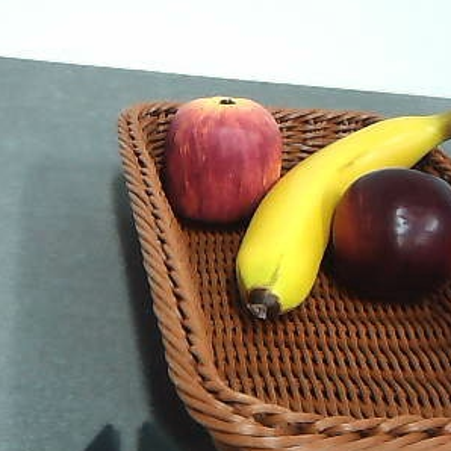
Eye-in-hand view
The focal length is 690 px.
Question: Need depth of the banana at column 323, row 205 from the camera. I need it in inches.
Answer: 14.3 inches.

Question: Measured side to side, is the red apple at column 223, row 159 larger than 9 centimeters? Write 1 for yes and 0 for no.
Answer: 0

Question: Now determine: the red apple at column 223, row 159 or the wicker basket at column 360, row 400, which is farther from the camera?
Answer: The red apple.

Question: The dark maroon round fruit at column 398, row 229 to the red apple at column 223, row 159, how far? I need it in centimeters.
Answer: 9.9 centimeters.

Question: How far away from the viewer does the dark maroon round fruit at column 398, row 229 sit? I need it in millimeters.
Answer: 332 millimeters.

